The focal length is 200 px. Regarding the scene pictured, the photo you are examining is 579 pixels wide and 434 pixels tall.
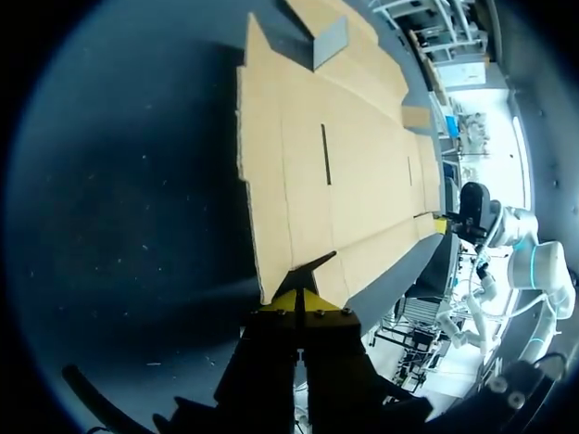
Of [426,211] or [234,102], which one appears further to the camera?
[426,211]

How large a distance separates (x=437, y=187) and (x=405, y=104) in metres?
0.17

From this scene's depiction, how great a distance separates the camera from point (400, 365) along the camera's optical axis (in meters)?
2.90

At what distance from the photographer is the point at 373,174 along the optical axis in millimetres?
173

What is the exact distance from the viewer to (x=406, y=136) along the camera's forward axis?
24.6cm

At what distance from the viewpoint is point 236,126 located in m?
0.09

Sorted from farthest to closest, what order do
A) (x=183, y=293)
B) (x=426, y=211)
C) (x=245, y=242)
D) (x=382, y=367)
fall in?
(x=382, y=367) → (x=426, y=211) → (x=245, y=242) → (x=183, y=293)

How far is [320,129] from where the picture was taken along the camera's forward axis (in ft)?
0.41

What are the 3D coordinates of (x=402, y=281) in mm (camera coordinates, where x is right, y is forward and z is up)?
(164, 238, -93)

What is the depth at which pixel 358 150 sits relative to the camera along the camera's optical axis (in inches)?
6.14

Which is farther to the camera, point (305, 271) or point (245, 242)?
point (305, 271)

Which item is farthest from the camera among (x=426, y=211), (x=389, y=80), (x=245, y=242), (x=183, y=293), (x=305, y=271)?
(x=426, y=211)

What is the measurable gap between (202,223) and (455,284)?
14.141 ft

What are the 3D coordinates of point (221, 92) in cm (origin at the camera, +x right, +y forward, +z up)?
(-3.5, 8.1, 6.4)

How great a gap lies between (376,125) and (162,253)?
0.717ft

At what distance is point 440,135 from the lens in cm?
153.3

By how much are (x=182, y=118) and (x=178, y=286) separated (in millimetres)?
75

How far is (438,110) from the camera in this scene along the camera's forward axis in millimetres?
1030

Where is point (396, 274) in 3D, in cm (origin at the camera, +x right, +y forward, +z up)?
(13.7, 21.7, -7.5)

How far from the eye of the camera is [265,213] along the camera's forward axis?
95mm

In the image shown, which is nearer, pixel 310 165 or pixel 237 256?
pixel 237 256

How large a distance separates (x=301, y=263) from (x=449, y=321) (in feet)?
6.26

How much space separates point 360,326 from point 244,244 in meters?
0.07
